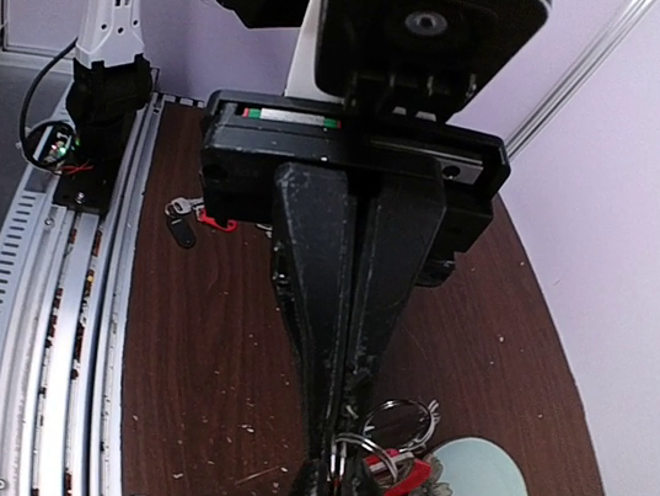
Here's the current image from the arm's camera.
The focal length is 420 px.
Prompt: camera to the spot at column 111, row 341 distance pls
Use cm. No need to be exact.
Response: Roughly 36 cm.

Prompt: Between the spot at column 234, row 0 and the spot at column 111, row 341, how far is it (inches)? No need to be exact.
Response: approx 13 in

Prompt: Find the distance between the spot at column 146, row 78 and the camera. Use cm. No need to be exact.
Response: Looks like 39 cm.

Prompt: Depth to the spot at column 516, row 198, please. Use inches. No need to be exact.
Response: Estimated at 33 in.

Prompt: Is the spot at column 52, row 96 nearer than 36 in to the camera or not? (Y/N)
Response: Y.

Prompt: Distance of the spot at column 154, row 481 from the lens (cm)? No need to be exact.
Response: 30 cm from the camera.

